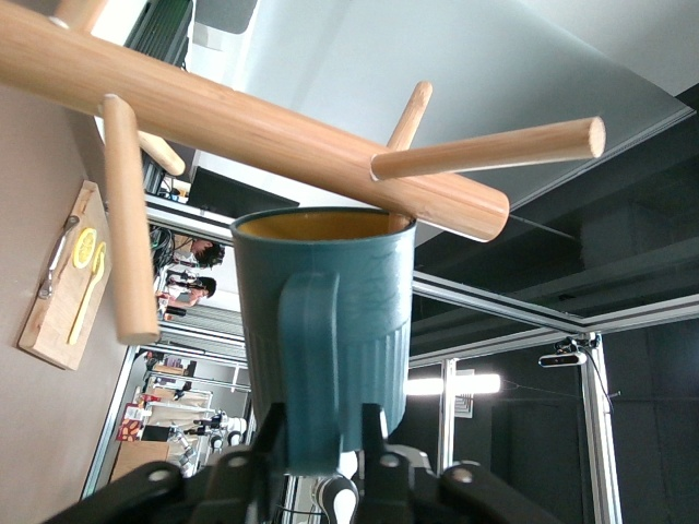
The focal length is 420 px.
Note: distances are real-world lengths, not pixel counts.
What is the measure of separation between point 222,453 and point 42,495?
1062 millimetres

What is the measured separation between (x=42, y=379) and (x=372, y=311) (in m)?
0.711

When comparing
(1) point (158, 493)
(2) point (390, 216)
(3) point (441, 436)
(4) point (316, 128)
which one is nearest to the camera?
(1) point (158, 493)

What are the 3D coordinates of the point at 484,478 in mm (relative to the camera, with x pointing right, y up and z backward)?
(34, -54, -107)

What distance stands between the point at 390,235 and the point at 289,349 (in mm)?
48

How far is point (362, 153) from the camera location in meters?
0.159

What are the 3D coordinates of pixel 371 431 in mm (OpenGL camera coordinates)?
(6, -53, -136)

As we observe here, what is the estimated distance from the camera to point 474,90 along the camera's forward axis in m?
2.724

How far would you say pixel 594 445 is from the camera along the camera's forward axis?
3.099 ft

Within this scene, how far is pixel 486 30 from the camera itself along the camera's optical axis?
2310 mm

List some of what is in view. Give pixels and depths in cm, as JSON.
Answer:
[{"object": "cup", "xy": [329, 316], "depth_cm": 12.5}]

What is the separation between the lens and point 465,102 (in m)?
2.824

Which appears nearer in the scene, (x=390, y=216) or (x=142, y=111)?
(x=142, y=111)

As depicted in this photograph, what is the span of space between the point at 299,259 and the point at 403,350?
56 mm

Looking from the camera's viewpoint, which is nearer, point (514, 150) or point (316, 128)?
point (514, 150)

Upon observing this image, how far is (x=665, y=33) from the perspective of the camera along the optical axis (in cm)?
217.5

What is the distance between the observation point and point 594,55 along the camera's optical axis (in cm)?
235.9

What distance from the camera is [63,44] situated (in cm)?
13.0
